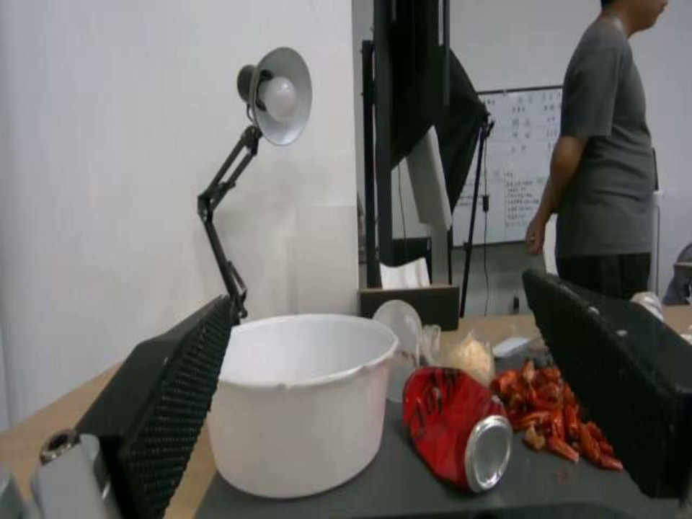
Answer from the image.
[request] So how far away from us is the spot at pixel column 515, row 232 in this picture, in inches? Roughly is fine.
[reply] Around 106 inches.
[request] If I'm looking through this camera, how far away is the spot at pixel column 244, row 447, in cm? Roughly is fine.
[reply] About 30 centimetres.
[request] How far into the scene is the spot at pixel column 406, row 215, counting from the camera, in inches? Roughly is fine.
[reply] 110 inches or so.
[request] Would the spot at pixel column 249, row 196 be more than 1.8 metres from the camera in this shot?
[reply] No.
